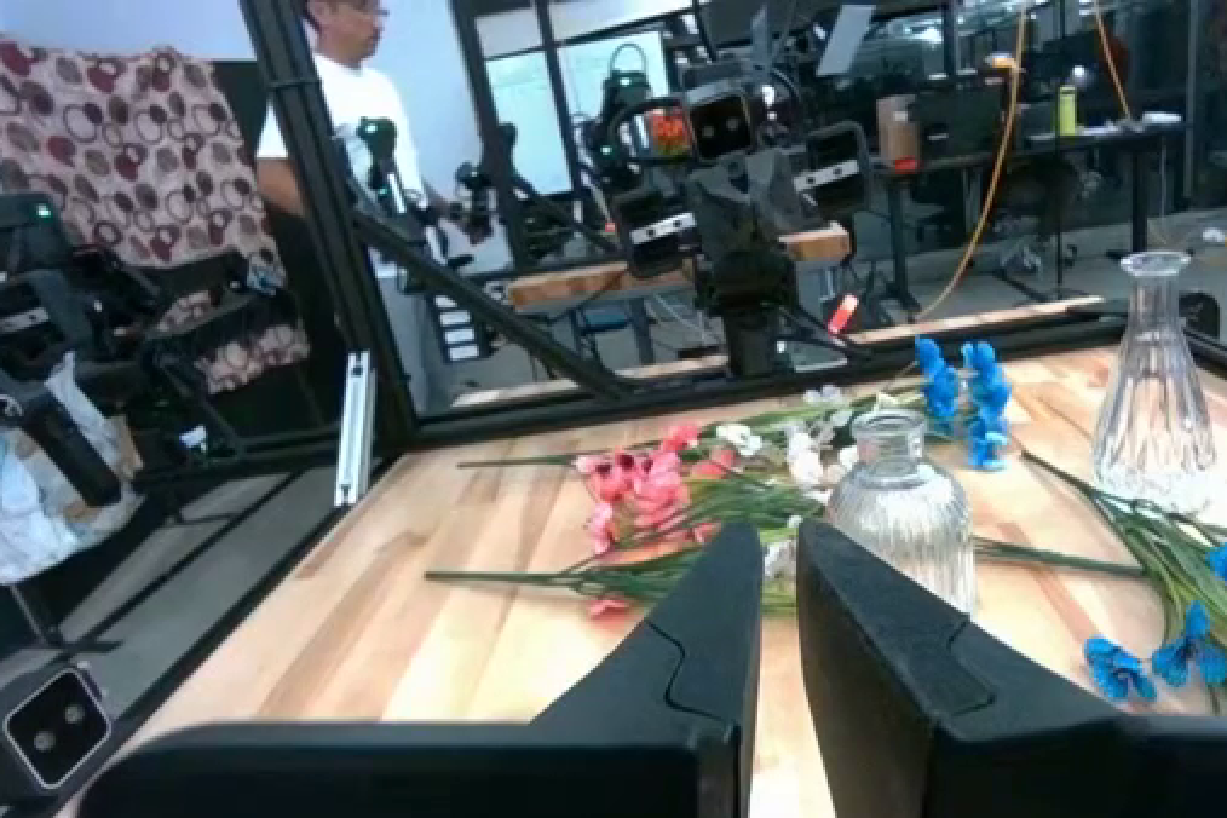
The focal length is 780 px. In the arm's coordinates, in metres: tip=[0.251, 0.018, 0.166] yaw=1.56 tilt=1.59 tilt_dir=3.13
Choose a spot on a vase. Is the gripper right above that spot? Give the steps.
Vase: pixel (1153, 444)
Where the gripper would land: below the image
Error right in the image ≈ 0.197 m
Error up in the image ≈ 0.273 m
Image right, in the arm's axes = (cos(yaw), sin(yaw)) = (cos(1.56), sin(1.56)) = (0.011, 1.000)
Image up, in the arm's axes = (-sin(yaw), cos(yaw)) = (-1.000, 0.011)
Move = error right × image right + error up × image up = 0.197 × (0.011, 1.000) + 0.273 × (-1.000, 0.011) = (-0.271, 0.200) m
Target = tip + move = (0.251, 0.018) + (-0.271, 0.200) = (-0.020, 0.218) m
Length of the move = √((-0.271)² + 0.200²) = 0.337 m
Lined up (within 0.02 m)? 0.337 ≥ 0.02, so no
